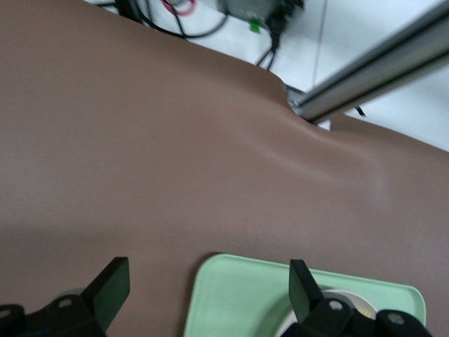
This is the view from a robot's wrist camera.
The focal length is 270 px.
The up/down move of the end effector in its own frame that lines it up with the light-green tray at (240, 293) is 103 mm down.
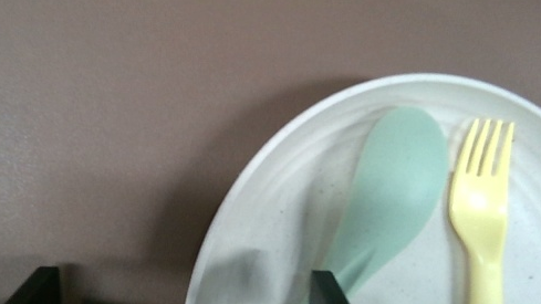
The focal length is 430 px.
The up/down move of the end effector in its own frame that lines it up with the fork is 40 mm up.
